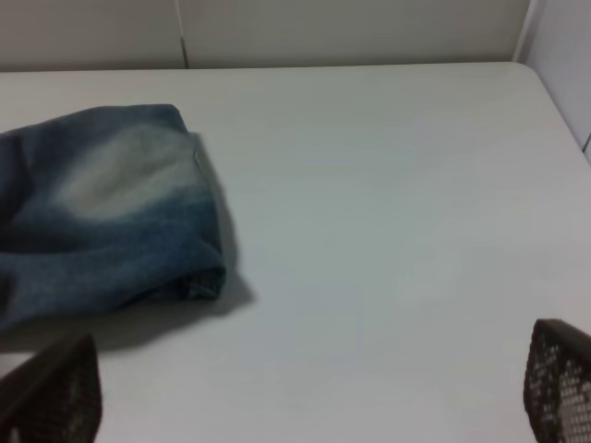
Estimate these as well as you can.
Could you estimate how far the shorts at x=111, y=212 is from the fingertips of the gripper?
37.9 centimeters
